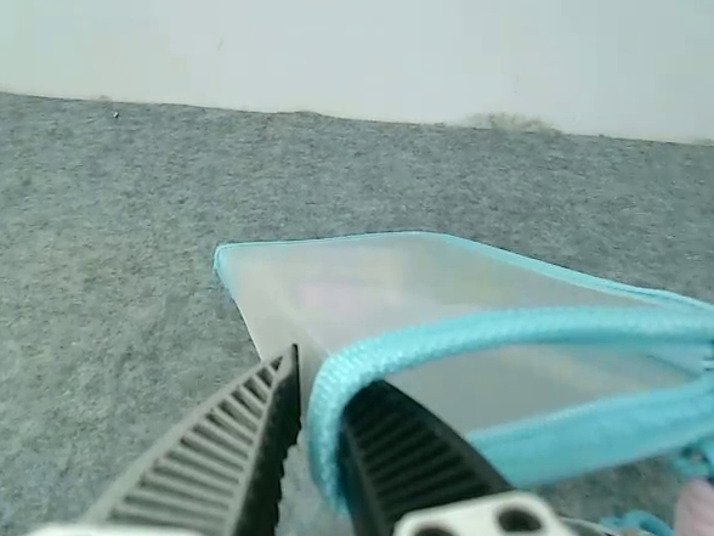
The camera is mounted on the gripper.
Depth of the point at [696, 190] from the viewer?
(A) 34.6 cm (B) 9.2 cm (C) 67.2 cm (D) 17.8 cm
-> (A) 34.6 cm
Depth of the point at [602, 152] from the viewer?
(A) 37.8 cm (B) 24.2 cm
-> (A) 37.8 cm
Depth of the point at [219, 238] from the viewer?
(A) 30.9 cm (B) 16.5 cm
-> (A) 30.9 cm
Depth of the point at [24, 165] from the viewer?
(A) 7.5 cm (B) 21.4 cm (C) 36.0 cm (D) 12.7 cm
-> (C) 36.0 cm
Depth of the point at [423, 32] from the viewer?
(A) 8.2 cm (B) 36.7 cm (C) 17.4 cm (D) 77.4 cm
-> (B) 36.7 cm
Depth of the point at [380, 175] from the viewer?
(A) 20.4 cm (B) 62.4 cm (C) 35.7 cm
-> (C) 35.7 cm
